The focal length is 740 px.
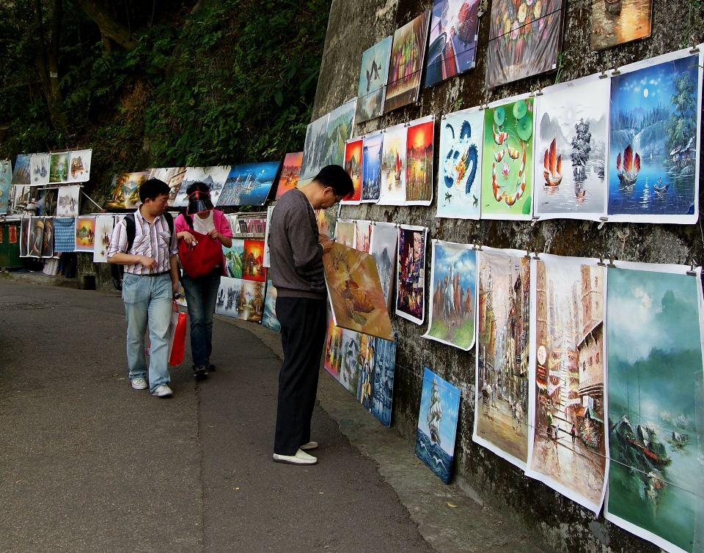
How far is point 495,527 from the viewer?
3775 millimetres

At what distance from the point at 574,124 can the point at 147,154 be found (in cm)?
1371

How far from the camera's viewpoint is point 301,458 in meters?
4.80

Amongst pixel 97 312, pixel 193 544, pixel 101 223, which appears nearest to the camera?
pixel 193 544

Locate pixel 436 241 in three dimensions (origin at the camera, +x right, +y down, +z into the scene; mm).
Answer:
(541, -225, 4695)

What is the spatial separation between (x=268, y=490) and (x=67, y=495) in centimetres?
114

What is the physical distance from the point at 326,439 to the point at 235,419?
883 millimetres

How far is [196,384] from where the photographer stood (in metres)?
6.92

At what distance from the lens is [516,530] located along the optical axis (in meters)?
3.66

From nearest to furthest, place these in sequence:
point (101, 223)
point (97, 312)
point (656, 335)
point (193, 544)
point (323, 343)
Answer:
point (656, 335), point (193, 544), point (323, 343), point (97, 312), point (101, 223)

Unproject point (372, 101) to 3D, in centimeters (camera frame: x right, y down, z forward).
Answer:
(17, -146, 613)

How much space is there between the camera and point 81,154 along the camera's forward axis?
51.4ft

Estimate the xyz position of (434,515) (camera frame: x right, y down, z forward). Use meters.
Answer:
(0.45, 1.31, 4.02)

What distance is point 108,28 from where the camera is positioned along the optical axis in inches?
678

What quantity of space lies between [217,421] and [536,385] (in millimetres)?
3021

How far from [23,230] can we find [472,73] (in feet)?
48.8

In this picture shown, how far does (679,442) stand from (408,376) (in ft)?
8.96

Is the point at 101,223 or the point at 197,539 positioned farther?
the point at 101,223

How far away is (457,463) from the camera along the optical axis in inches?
172

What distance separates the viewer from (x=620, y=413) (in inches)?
114

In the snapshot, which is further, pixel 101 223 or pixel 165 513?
pixel 101 223

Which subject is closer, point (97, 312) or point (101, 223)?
point (97, 312)

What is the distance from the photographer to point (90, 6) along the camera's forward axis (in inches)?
678
